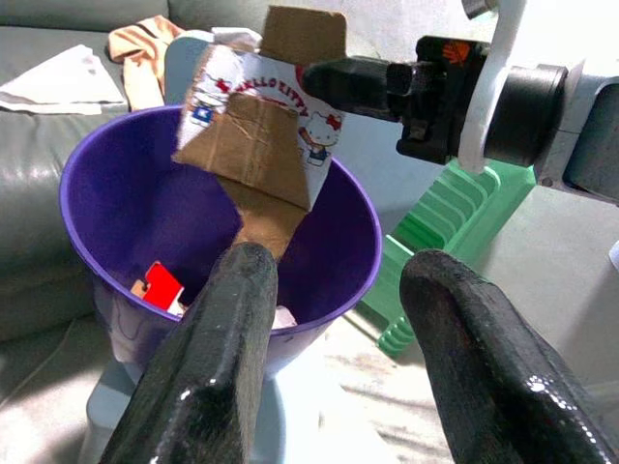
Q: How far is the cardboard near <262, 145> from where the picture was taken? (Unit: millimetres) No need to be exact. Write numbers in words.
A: two hundred seventy millimetres
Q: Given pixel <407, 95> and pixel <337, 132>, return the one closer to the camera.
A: pixel <407, 95>
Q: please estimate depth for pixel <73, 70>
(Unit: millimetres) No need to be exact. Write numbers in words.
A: six hundred seventy millimetres
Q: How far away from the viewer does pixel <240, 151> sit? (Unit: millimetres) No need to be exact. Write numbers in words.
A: two hundred seventy-five millimetres
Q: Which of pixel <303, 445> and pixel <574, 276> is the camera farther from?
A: pixel <574, 276>
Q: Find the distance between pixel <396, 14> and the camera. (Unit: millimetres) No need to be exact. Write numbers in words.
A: one thousand ninety-five millimetres
